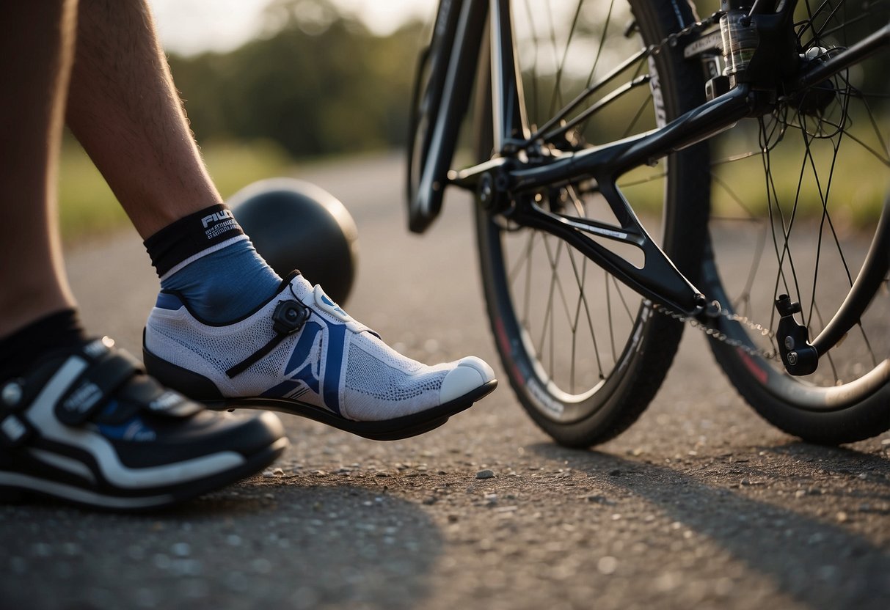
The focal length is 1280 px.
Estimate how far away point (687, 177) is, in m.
1.100
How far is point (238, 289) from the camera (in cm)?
105.6
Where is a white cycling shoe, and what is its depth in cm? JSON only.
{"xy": [307, 366], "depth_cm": 104.7}
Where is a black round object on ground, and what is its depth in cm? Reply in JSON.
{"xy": [300, 231], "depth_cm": 157.2}
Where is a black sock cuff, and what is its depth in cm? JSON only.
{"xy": [191, 237], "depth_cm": 105.7}
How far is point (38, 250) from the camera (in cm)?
93.1
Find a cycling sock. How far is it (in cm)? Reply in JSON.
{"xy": [211, 265], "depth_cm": 105.8}
